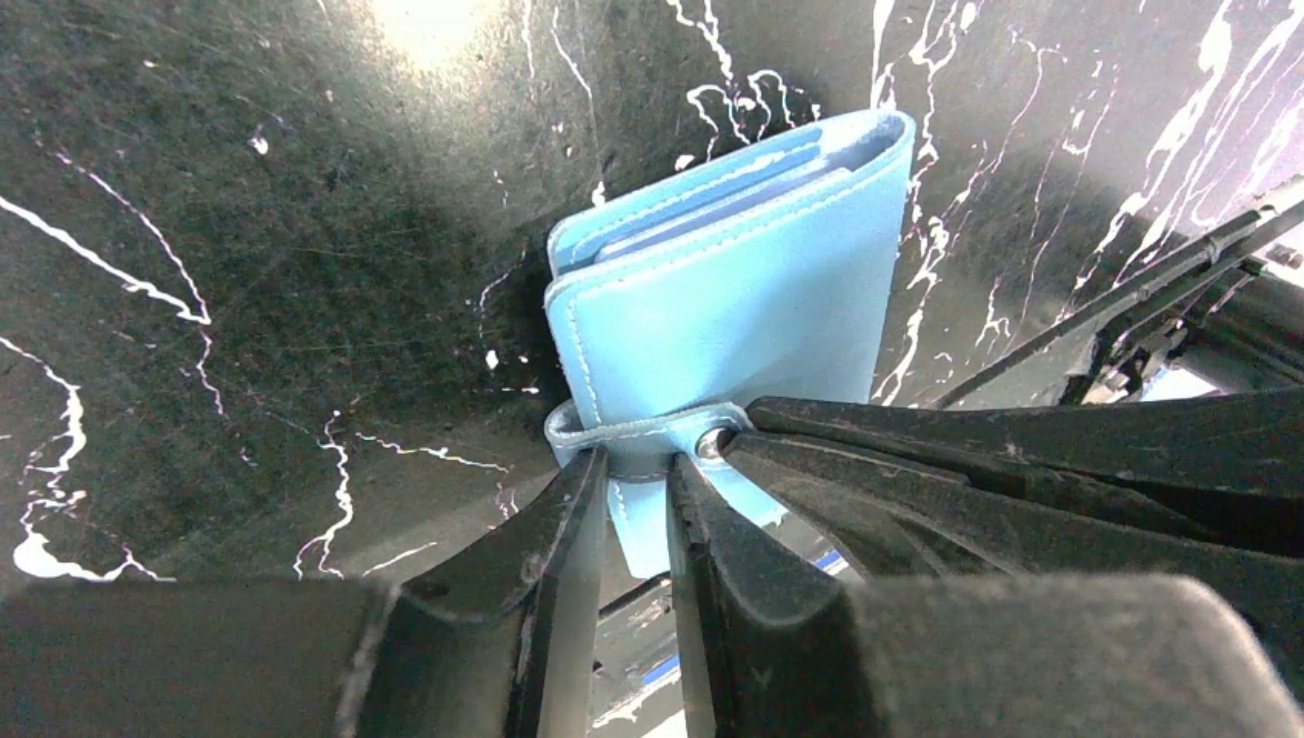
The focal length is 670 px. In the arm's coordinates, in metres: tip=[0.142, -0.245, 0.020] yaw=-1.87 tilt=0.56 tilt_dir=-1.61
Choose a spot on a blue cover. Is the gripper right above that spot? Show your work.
Blue cover: at (721, 314)
Going straight down, the gripper lands at: (629, 454)
Offset right in the image ~ 0.014 m
Offset up in the image ~ 0.041 m
Image right, in the arm's axes = (cos(yaw), sin(yaw)) = (cos(-1.87), sin(-1.87)) = (-0.295, -0.956)
Image up, in the arm's axes = (-sin(yaw), cos(yaw)) = (0.956, -0.295)
Move = offset right * image right + offset up * image up = 0.014 * (-0.295, -0.956) + 0.041 * (0.956, -0.295) = (0.035, -0.025) m
Target = tip + move = (0.142, -0.245) + (0.035, -0.025) = (0.177, -0.270) m
Distance to move = sqrt(0.035**2 + (-0.025)**2) = 0.043 m
Lined up (within 0.02 m)? 0.043 >= 0.02, so no
